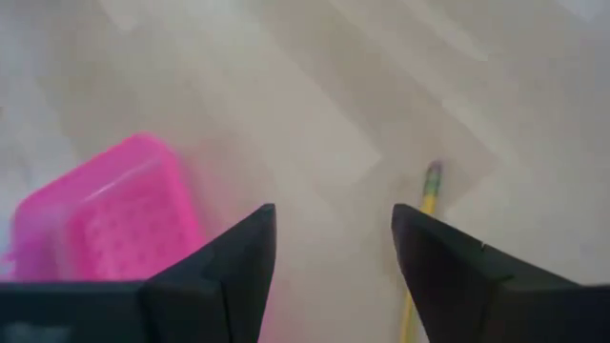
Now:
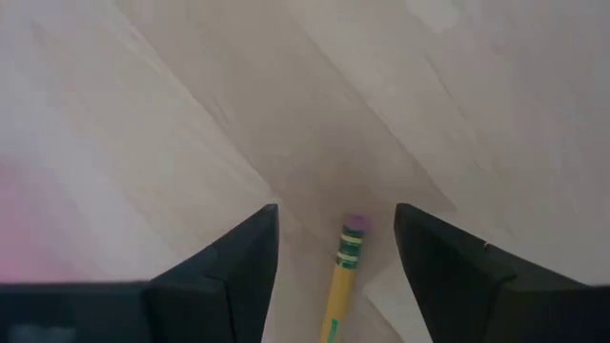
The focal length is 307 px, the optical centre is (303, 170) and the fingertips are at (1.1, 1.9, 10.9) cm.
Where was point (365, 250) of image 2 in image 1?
[443, 185]
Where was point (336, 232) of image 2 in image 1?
[423, 173]
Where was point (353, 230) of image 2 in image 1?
[434, 171]
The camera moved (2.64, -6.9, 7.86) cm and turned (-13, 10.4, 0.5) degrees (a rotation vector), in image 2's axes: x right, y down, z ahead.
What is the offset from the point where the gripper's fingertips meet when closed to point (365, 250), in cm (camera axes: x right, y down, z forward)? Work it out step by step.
Match in image 1: (443, 185)
Lens distortion: small
Without the rotation = (443, 185) rotated by (13, -10.4, -0.5) degrees = (381, 115)
Disparity in y = 115 - 250 = -135 px
Pixels from centre = 115 - 170 = -55 px
Depth = (focal length × move down - pixels from centre × move ahead) / disparity = (307 × (-6.9) - (-55) × 7.86) / (-135) = (-2118.3 - (-432.3)) / (-135) = -1686 / (-135) = 12.5 cm
Right of the camera = (x - centre x) × depth / focal length = (365 - 303) × 12.5 / 307 = 2.5 cm
Down from the camera = (y - centre y) × depth / focal length = (250 - 170) × 12.5 / 307 = 3.3 cm
From the fingertips = (right, down, depth) - fingertips = (2.5, 3.3, 12.5) - (1.1, 1.9, 10.9) = (1.4, 1.4, 1.6) cm
Between the fingers? no
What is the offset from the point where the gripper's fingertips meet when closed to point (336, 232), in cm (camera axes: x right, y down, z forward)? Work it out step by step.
Match in image 1: (423, 173)
Lens distortion: small
Without the rotation = (423, 173) rotated by (13, -10.4, -0.5) degrees = (364, 103)
Disparity in y = 103 - 232 = -129 px
Pixels from centre = 103 - 170 = -67 px
Depth = (focal length × move down - pixels from centre × move ahead) / disparity = (307 × (-6.9) - (-67) × 7.86) / (-129) = (-2118.3 - (-526.62)) / (-129) = -1591.68 / (-129) = 12.3 cm
Right of the camera = (x - centre x) × depth / focal length = (336 - 303) × 12.3 / 307 = 1.3 cm
Down from the camera = (y - centre y) × depth / focal length = (232 - 170) × 12.3 / 307 = 2.5 cm
From the fingertips = (right, down, depth) - fingertips = (1.3, 2.5, 12.3) - (1.1, 1.9, 10.9) = (0.2, 0.6, 1.4) cm
Between the fingers? maybe
